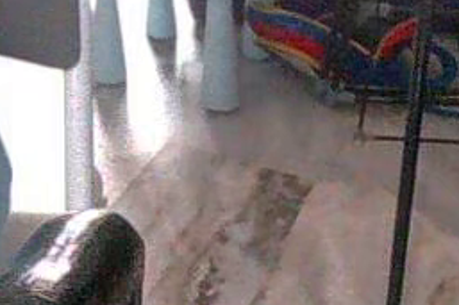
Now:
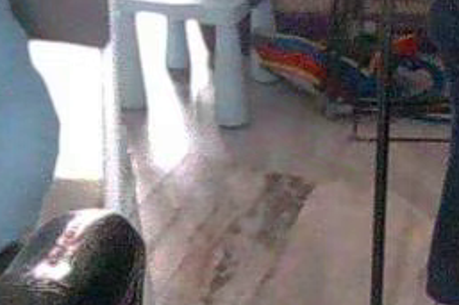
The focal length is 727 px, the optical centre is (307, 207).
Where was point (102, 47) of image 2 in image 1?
[68, 69]
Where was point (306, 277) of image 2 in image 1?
[302, 300]
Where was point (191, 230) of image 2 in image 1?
[173, 237]
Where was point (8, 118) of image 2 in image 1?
out of view
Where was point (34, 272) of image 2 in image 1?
on the gripper
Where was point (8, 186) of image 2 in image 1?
out of view
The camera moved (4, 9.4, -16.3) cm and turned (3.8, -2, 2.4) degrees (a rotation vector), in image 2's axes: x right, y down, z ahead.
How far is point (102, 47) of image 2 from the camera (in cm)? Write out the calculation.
Same point in image 1: (68, 69)
Lens distortion: small
Without the rotation = (68, 69) rotated by (-3.8, 2, -2.4) degrees = (94, 129)
Disparity in y = 129 - 47 = 82 px
Pixels from centre = 129 - 207 = -78 px
Depth = (focal length × move down - pixels from centre × move ahead) / disparity = (727 × 9.4 - (-78) × (-16.3)) / 82 = (6833.8 - 1271.4) / 82 = 5562.4 / 82 = 67.8 cm
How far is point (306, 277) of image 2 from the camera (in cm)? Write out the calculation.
Same point in image 1: (302, 300)
Lens distortion: small
Without the rotation = (302, 300) rotated by (-3.8, 2, -2.4) degrees = (332, 349)
Disparity in y = 349 - 277 = 72 px
Pixels from centre = 349 - 207 = 142 px
Depth = (focal length × move down - pixels from centre × move ahead) / disparity = (727 × 9.4 - 142 × (-16.3)) / 72 = (6833.8 - (-2314.6)) / 72 = 9148.4 / 72 = 127.1 cm
